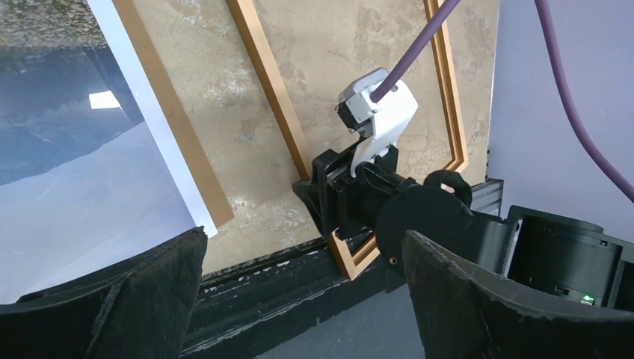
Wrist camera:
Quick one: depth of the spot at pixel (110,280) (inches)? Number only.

3.3

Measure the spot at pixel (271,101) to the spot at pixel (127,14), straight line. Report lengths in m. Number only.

0.147

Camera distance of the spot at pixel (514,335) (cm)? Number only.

6.4

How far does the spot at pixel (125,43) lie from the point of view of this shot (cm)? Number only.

26.3

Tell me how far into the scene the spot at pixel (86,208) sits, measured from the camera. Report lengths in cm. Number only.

26.3

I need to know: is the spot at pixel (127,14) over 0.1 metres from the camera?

Yes

